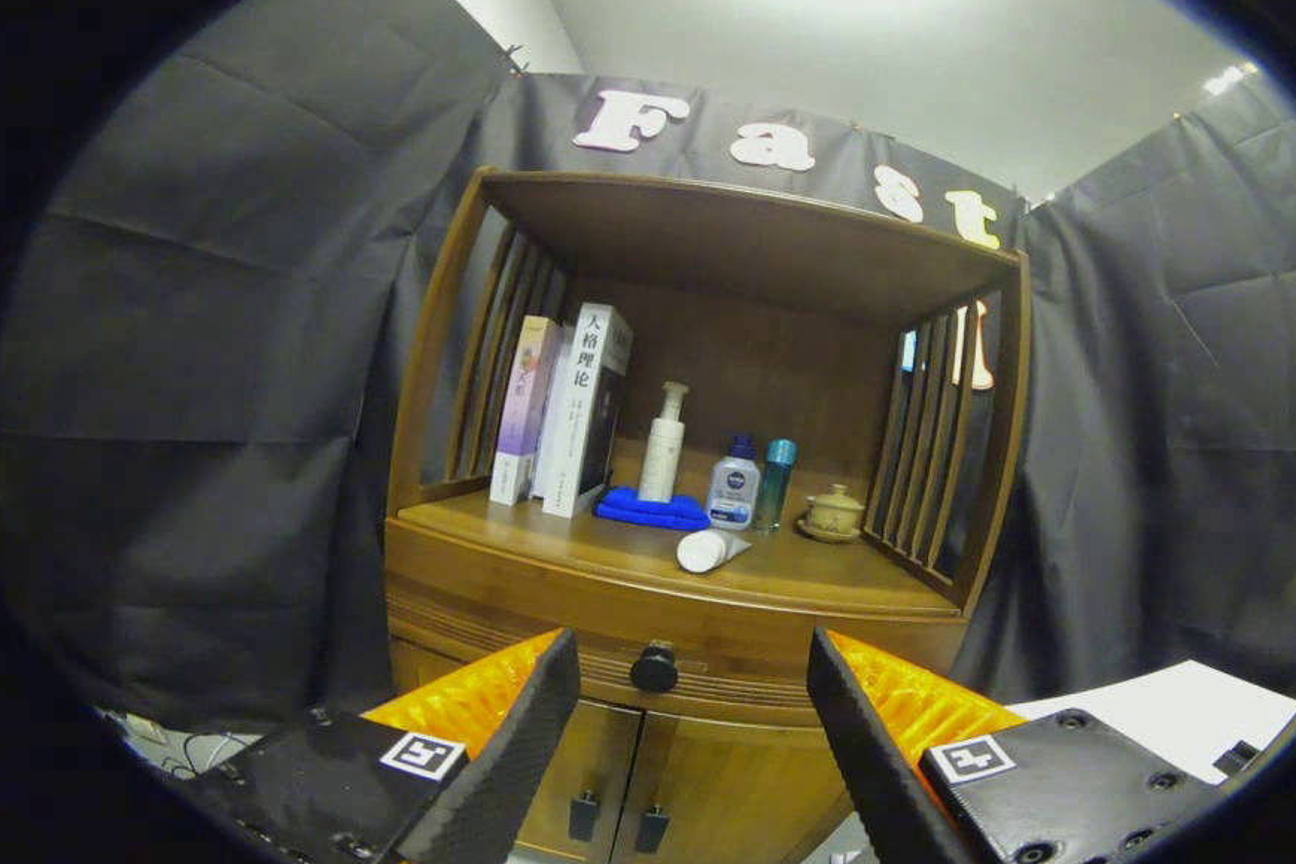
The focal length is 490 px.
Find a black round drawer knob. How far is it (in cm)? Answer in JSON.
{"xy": [654, 672], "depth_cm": 33.0}
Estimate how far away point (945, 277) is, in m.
0.48
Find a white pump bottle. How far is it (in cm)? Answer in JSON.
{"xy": [668, 429], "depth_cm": 62.4}
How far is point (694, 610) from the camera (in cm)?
37.0
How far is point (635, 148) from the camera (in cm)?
121.6
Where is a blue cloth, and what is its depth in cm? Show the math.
Pixel: (668, 516)
Edges: (600, 501), (706, 517)
Size in pixels = sqrt((706 - 600)^2 + (517 - 501)^2) = 107 px
Physical size ≈ 12.8 cm
Depth = focal length * physical size / size in pixels = 490 * 12.8 / 107 = 58.6 cm
